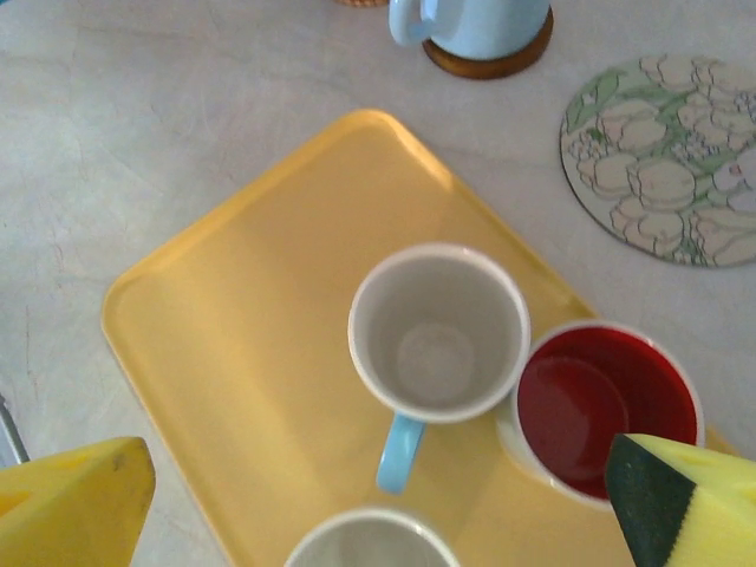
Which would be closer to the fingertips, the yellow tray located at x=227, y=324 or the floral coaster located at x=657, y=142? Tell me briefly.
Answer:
The yellow tray sits closer.
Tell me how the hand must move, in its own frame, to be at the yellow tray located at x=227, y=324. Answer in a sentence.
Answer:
Shift 4.2 in to the left, 3.9 in down and 8.6 in forward.
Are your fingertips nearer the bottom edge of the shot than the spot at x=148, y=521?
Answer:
No.
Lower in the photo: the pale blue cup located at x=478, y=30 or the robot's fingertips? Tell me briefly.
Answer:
In the photo, the robot's fingertips appear lower than the pale blue cup located at x=478, y=30.
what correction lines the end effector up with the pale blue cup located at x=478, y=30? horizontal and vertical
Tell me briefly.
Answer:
Adjust 3.0 in to the right and 3.6 in up.
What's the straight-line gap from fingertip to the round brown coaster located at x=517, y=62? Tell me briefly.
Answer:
14.7 in, roughly.
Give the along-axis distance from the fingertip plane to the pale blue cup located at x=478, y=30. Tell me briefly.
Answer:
About 12.9 in along the axis.
